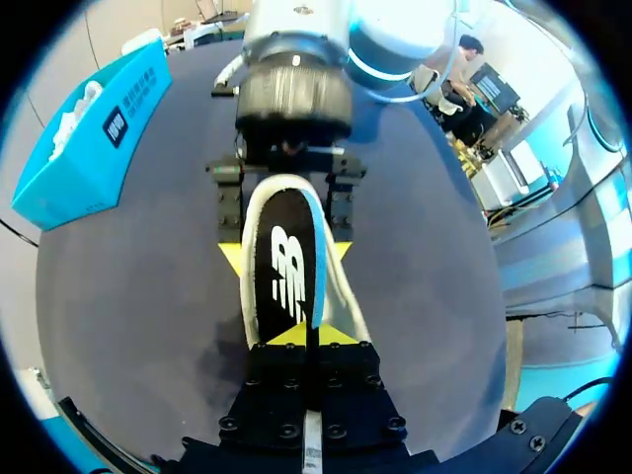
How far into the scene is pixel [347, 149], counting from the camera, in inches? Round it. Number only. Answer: 12
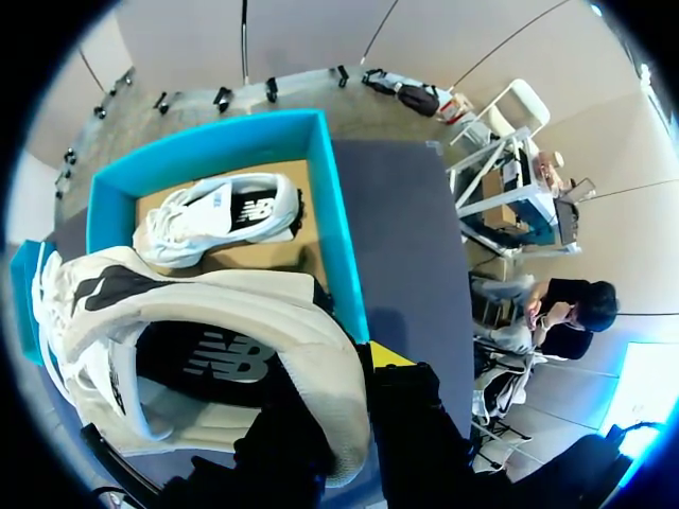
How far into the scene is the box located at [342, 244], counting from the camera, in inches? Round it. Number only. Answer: 10
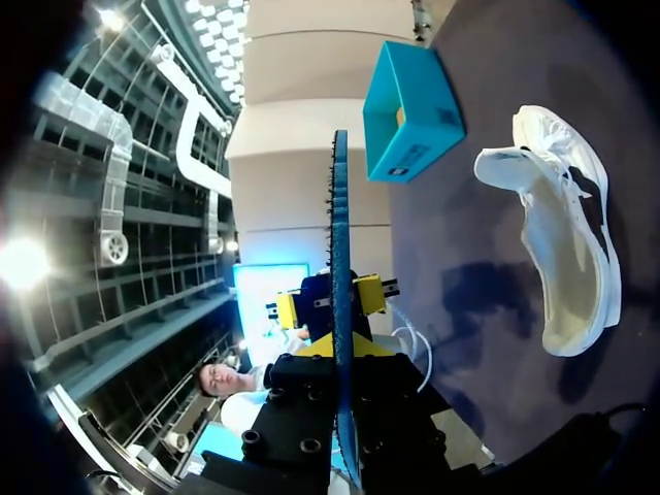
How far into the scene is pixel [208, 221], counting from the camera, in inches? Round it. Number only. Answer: 236
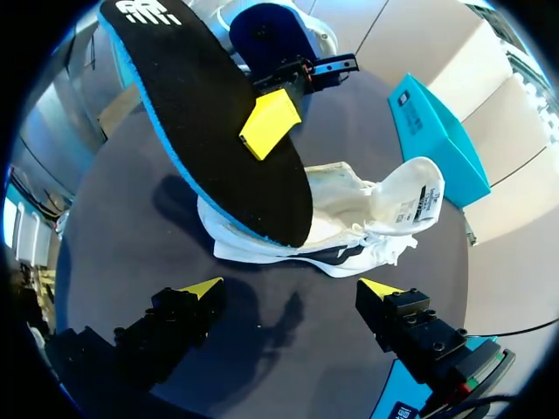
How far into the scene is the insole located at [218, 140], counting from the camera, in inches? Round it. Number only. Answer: 3
